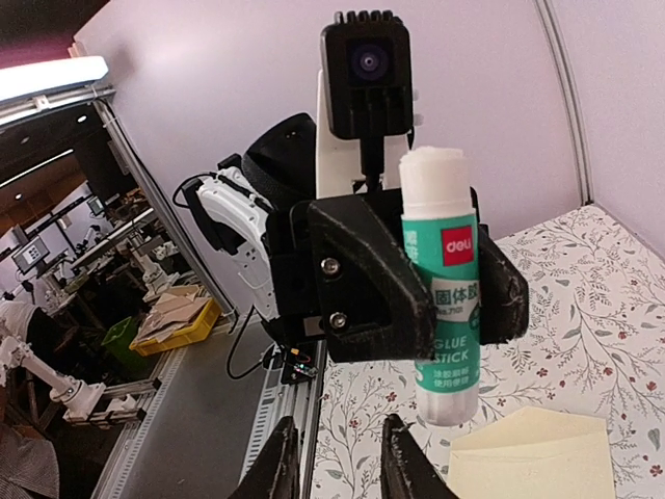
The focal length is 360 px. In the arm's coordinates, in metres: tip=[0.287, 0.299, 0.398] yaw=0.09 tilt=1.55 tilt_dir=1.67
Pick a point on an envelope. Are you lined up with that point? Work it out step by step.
Envelope: at (538, 452)
Spot straight below the gripper: below the image
Error right in the image ~ 0.118 m
Error up in the image ~ 0.136 m
Image right, in the arm's axes = (cos(yaw), sin(yaw)) = (cos(0.09), sin(0.09)) = (0.996, 0.090)
Image up, in the arm's axes = (-sin(yaw), cos(yaw)) = (-0.090, 0.996)
Move = error right * image right + error up * image up = 0.118 * (0.996, 0.090) + 0.136 * (-0.090, 0.996) = (0.105, 0.146) m
Goal = tip + move = (0.287, 0.299) + (0.105, 0.146) = (0.392, 0.445) m
Length of the move = sqrt(0.105**2 + 0.146**2) = 0.180 m
Lined up (within 0.02 m)? 0.180 >= 0.02, so no
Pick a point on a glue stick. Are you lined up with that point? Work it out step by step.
Glue stick: at (440, 226)
Spot straight below the gripper: below the image
Error right in the image ~ 0.044 m
Error up in the image ~ 0.013 m
Image right, in the arm's axes = (cos(yaw), sin(yaw)) = (cos(0.09), sin(0.09)) = (0.996, 0.090)
Image up, in the arm's axes = (-sin(yaw), cos(yaw)) = (-0.090, 0.996)
Move = error right * image right + error up * image up = 0.044 * (0.996, 0.090) + 0.013 * (-0.090, 0.996) = (0.043, 0.017) m
Goal = tip + move = (0.287, 0.299) + (0.043, 0.017) = (0.330, 0.316) m
Length of the move = sqrt(0.043**2 + 0.017**2) = 0.046 m
Lined up (within 0.02 m)? 0.046 >= 0.02, so no
